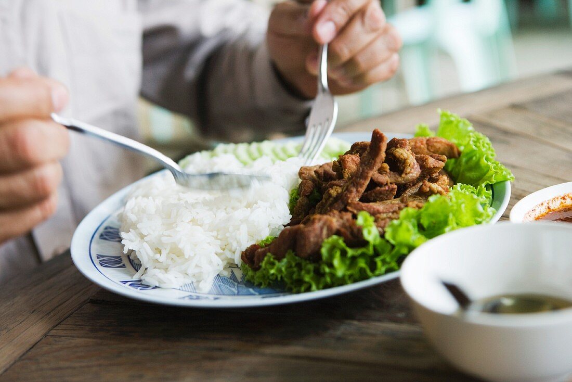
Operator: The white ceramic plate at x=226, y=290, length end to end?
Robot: 241 millimeters.
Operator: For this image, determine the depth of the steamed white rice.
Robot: 463 millimeters.
